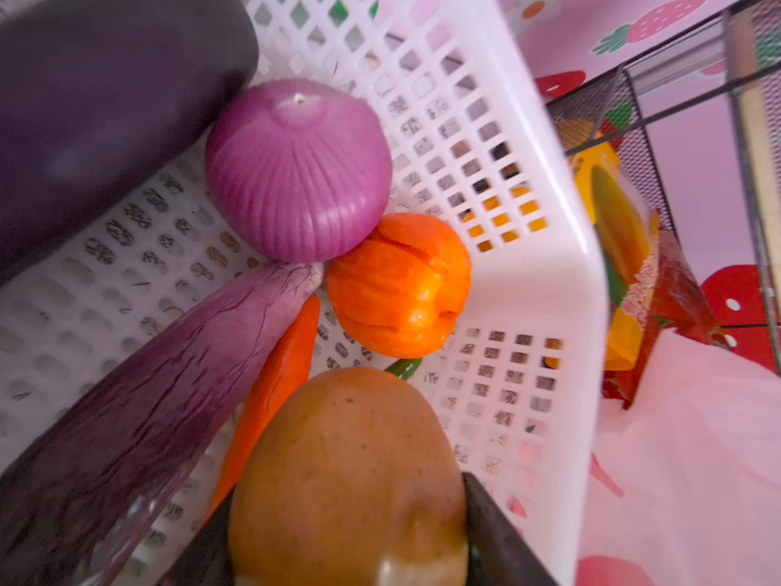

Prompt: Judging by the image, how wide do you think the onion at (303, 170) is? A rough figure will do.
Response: 7 centimetres

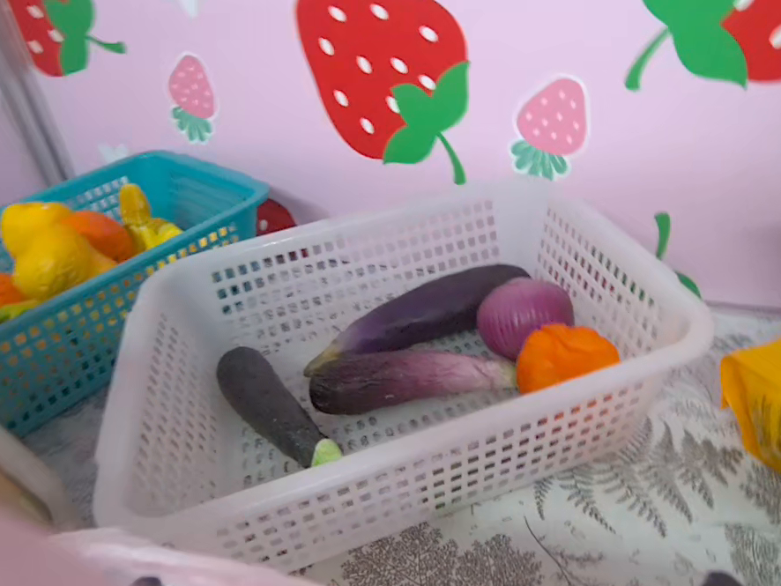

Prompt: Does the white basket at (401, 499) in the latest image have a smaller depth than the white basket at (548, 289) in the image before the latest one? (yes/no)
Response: no

